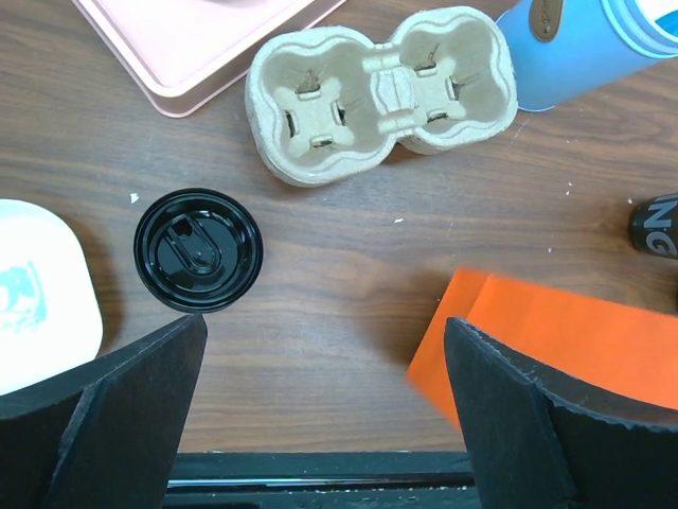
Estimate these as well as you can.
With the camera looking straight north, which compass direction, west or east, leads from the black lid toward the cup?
east
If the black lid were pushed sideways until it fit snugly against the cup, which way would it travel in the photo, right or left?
right
